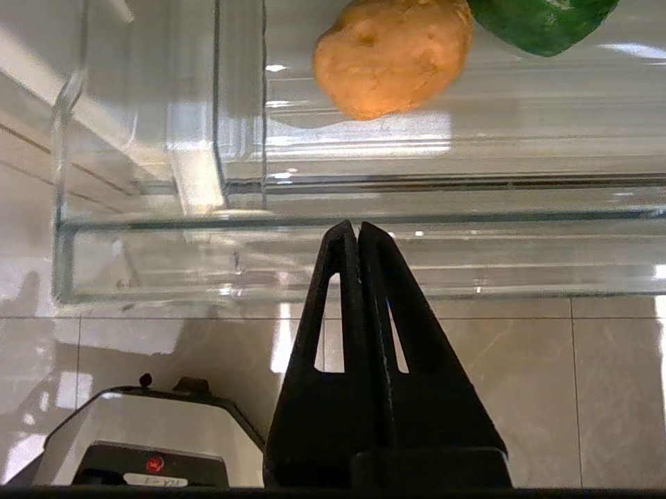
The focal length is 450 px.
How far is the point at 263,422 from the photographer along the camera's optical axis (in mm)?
1118

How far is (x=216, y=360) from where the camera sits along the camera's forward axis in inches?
44.49

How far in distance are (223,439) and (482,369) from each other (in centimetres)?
64.2

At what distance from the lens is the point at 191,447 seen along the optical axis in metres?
0.858

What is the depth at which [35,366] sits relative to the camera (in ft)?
3.733

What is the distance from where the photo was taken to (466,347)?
1.121m

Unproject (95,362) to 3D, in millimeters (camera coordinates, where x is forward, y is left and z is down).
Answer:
(1136, 616, 292)

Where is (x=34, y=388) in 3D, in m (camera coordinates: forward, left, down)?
(1.133, 0.778, 0.362)

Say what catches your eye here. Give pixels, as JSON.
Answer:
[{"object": "drawer", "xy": [400, 236]}]

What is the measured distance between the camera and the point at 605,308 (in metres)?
1.124

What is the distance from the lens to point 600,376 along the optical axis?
1.108 meters

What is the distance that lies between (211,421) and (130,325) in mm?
428

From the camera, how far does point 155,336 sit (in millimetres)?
1139
